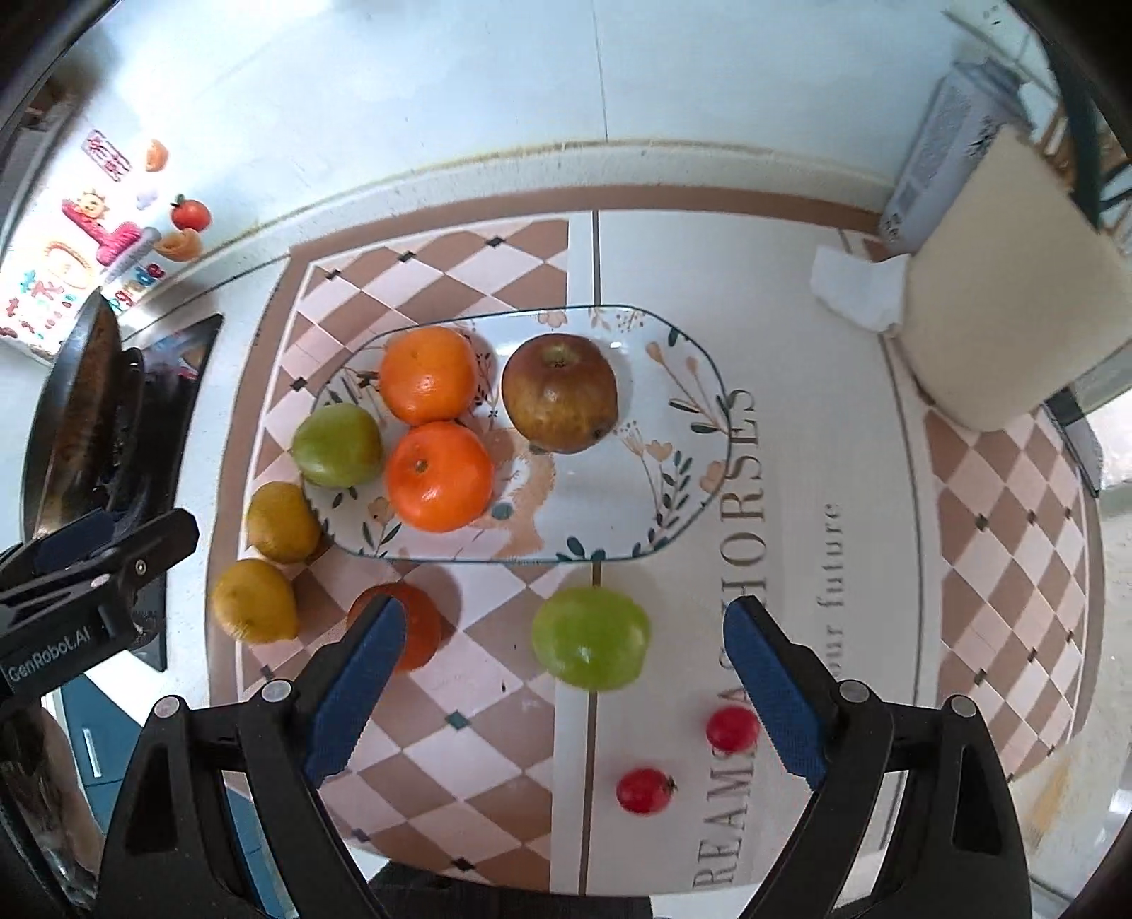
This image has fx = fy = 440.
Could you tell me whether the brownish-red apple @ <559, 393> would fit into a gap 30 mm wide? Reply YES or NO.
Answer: NO.
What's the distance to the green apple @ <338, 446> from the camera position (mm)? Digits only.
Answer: 237
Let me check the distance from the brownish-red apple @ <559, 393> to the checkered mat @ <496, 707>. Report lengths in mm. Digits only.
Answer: 189
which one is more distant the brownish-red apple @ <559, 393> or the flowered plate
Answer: flowered plate
